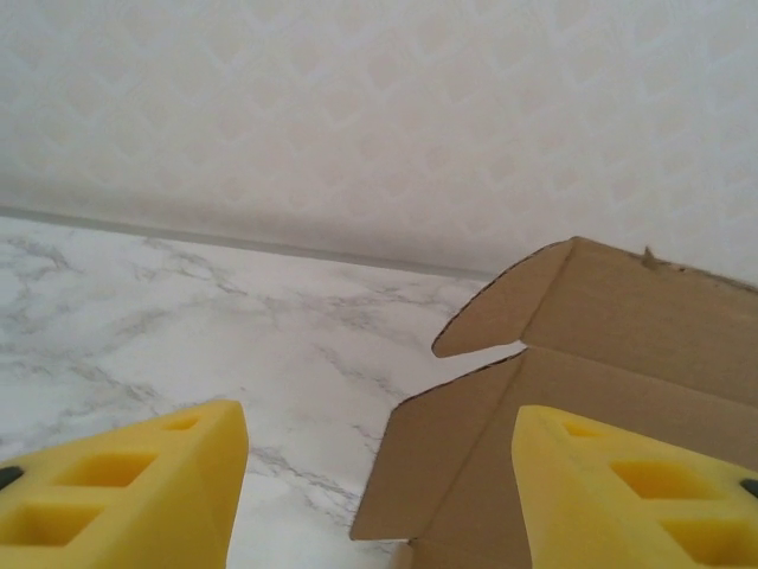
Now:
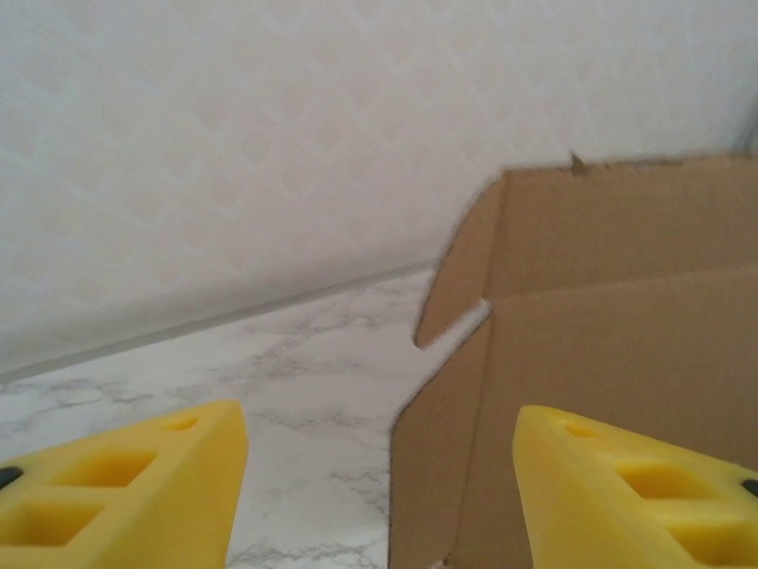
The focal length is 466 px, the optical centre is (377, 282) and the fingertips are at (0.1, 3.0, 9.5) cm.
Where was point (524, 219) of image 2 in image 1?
[580, 286]
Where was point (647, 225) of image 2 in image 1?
[710, 341]
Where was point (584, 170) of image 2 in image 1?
[655, 265]
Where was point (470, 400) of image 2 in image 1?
[476, 418]
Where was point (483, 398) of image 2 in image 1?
[489, 423]
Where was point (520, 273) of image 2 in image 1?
[562, 332]
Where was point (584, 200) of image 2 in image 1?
[647, 292]
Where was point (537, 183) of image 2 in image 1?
[602, 259]
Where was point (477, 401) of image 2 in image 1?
[483, 423]
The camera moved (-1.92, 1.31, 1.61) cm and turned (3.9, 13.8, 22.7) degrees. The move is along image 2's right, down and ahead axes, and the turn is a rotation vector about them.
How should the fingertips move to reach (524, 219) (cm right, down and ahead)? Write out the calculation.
Match in image 1: (580, 286)
Lens distortion: small
With the camera's turn undone = (580, 286) rotated by (-3.9, -13.8, -22.7) degrees = (452, 264)
Disparity in x = 452 - 524 = -72 px
Pixels from centre = 452 - 377 = 75 px
Depth = (focal length · move right - pixels from centre · move ahead) / disparity = (466 · (-1.92) - 75 · 1.61) / (-72) = (-894.72 - 120.75) / (-72) = -1015.47 / (-72) = 14.1 cm
Right of the camera = (x - centre x) · depth / focal length = (524 - 377) · 14.1 / 466 = 4.4 cm
Down from the camera = (y - centre y) · depth / focal length = (219 - 282) · 14.1 / 466 = -1.9 cm
Offset = (right, down, depth) - fingertips = (4.4, -1.9, 14.1) - (0.1, 3.0, 9.5) = (4.3, -4.9, 4.6) cm
Between the fingers? no
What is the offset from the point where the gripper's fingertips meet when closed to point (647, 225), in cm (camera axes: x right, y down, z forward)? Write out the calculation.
Match in image 1: (710, 341)
Lens distortion: small
With the camera's turn undone = (710, 341) rotated by (-3.9, -13.8, -22.7) degrees = (569, 266)
Disparity in x = 569 - 647 = -78 px
Pixels from centre = 569 - 377 = 192 px
Depth = (focal length · move right - pixels from centre · move ahead) / disparity = (466 · (-1.92) - 192 · 1.61) / (-78) = (-894.72 - 309.12) / (-78) = -1203.84 / (-78) = 15.4 cm
Right of the camera = (x - centre x) · depth / focal length = (647 - 377) · 15.4 / 466 = 8.9 cm
Down from the camera = (y - centre y) · depth / focal length = (225 - 282) · 15.4 / 466 = -1.9 cm
Offset = (right, down, depth) - fingertips = (8.9, -1.9, 15.4) - (0.1, 3.0, 9.5) = (8.8, -4.9, 5.9) cm
Between the fingers? no
